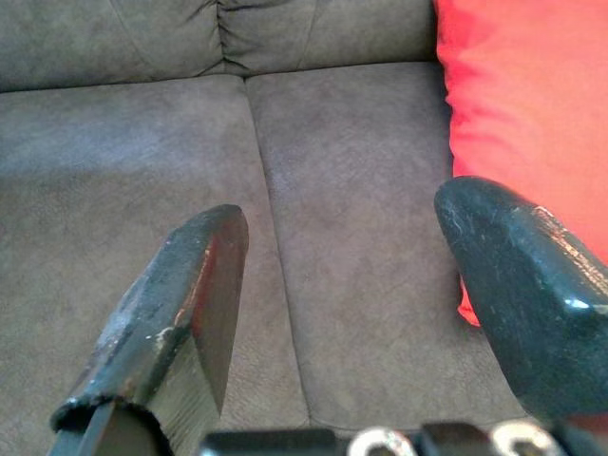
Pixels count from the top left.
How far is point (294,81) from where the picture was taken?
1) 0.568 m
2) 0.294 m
1)

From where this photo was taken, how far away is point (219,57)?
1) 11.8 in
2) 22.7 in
2)

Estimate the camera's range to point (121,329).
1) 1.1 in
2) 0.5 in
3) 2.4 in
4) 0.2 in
3)

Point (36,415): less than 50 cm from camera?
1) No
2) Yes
2)

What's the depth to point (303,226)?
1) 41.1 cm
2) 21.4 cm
1)

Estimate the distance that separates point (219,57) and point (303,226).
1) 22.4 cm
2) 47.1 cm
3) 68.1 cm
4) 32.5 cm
4)

